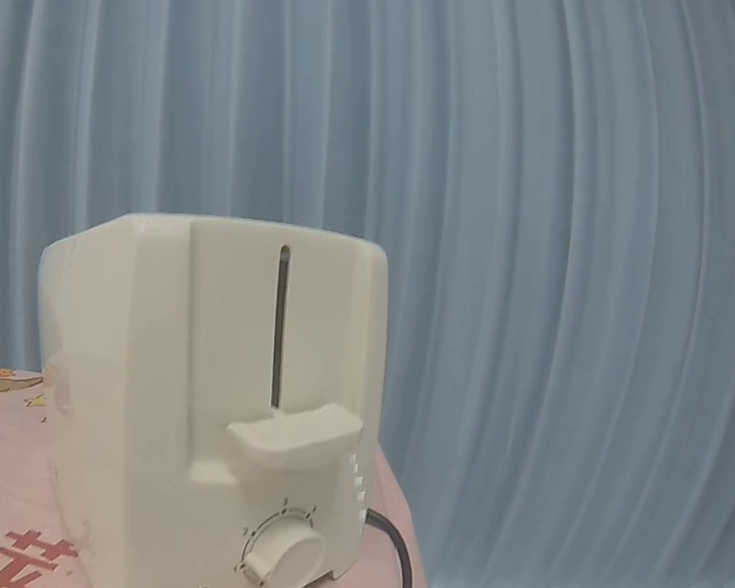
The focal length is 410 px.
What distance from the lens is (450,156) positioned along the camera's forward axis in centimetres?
97.4

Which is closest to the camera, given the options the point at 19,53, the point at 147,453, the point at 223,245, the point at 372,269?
the point at 147,453

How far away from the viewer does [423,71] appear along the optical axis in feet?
3.086

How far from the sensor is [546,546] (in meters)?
1.043

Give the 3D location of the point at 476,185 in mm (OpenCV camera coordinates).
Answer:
(254, -250, 981)

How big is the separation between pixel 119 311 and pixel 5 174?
1.251m

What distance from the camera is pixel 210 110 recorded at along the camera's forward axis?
91.2 cm

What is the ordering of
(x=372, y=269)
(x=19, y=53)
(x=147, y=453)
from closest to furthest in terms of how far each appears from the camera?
(x=147, y=453)
(x=372, y=269)
(x=19, y=53)

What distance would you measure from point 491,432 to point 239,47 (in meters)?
1.100

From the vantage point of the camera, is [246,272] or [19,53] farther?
[19,53]

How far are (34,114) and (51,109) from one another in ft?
0.166

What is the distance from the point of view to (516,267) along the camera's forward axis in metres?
0.997

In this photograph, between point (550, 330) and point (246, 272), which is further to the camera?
point (550, 330)

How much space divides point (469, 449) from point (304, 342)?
970 millimetres

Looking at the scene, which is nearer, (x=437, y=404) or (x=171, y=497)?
(x=171, y=497)

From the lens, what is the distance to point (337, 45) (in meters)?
0.917

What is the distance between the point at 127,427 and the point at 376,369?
0.108 m

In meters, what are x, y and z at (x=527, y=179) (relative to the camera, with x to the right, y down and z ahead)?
(0.381, -0.270, 0.992)

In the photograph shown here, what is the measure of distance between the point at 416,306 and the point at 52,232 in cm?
97.7

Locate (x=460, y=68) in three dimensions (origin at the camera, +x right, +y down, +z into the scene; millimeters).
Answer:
(243, -531, 972)

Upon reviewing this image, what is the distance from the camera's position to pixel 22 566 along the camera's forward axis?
11.6 centimetres

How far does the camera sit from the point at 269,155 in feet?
3.089

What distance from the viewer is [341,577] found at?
7.00 inches
